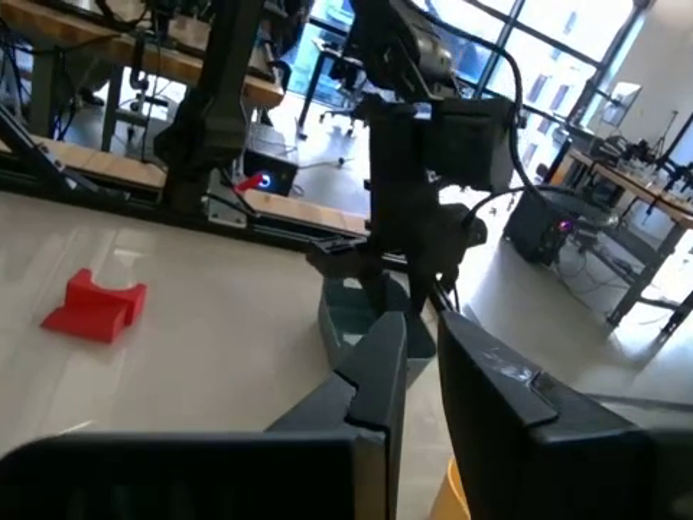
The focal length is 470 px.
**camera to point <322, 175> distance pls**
3.38m

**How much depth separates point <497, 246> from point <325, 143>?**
0.56m

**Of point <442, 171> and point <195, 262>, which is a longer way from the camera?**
point <195, 262>

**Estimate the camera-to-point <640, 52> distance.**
4.05m

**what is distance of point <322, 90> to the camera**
4.46m

